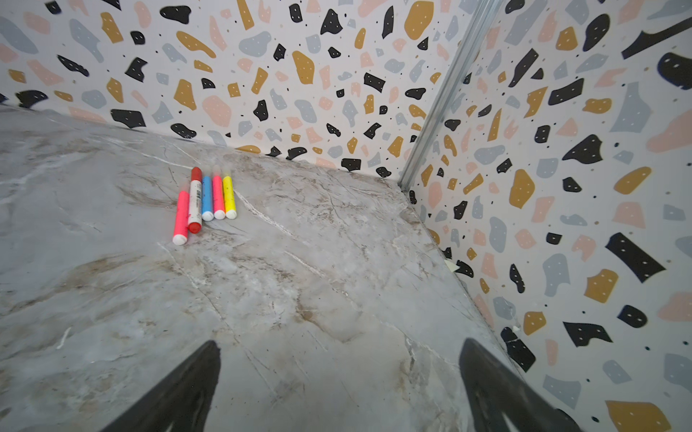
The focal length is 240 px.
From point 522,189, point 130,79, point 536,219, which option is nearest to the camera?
point 536,219

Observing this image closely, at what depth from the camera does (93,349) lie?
209 mm

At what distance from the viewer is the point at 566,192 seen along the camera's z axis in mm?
354

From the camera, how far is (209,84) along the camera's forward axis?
0.500 meters

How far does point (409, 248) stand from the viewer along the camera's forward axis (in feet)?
1.483

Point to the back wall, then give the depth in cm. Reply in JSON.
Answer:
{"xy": [299, 56], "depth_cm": 50.1}

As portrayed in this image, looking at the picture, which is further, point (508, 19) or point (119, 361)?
point (508, 19)

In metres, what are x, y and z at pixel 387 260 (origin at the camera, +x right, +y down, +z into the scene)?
(0.079, 0.074, 0.409)

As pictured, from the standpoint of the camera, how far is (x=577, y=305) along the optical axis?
323mm

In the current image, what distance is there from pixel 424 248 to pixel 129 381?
43.2 cm

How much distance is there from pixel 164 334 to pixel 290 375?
0.126 m

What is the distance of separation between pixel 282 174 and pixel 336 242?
0.674 feet

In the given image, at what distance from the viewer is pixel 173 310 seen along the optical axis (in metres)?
0.251

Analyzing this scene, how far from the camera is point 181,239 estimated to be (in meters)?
0.310

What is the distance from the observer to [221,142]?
22.33 inches

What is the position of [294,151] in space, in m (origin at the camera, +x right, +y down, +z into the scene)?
(-0.117, -0.148, 0.611)

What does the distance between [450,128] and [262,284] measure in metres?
0.534

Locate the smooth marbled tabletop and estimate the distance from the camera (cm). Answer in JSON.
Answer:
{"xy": [337, 292], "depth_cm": 32.9}

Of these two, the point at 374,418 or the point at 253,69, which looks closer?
the point at 374,418
